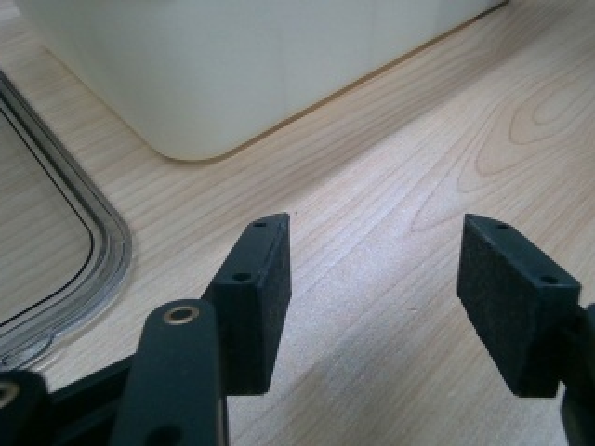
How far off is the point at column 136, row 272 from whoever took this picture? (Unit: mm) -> About 149 mm from the camera.
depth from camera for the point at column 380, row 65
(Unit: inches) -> 8.5 in or so.
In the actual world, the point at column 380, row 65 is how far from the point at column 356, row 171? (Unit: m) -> Around 0.079 m, point to point.
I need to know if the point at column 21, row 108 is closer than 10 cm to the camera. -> No
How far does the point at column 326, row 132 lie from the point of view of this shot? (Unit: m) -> It's about 0.193 m away.
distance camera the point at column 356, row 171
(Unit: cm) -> Around 17.5 cm.
